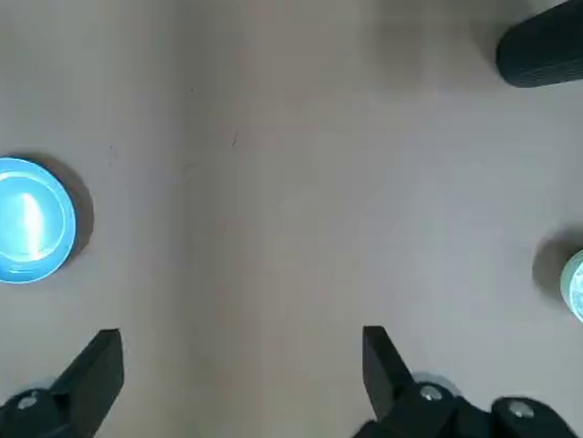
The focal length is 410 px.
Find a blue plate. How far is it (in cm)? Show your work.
Pixel: (12, 211)
Opposite edges: (12, 158), (12, 283)
Apparent span = 283 - 158 = 125 px
Actual span ≈ 20.0 cm
Depth = focal length × actual span / apparent span = 410 × 20.0 / 125 = 65.6 cm
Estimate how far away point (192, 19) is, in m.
0.61
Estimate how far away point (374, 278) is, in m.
0.65
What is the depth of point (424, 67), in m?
0.61
